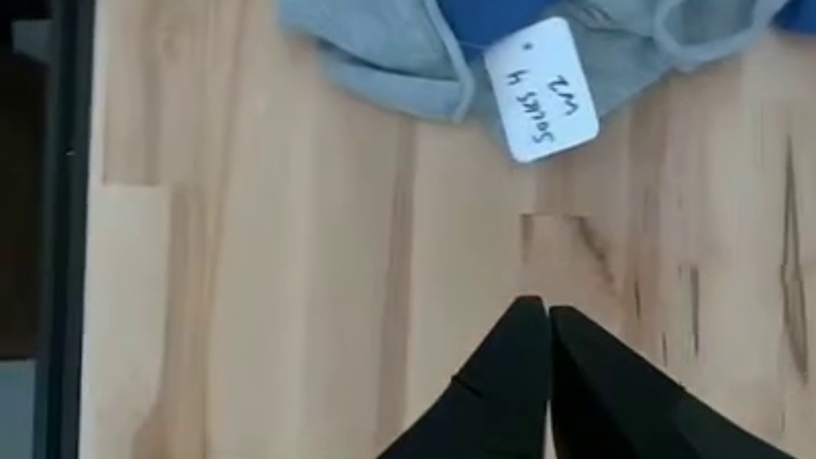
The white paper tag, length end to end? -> Approx. 0.050 meters.
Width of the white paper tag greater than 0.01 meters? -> Yes.
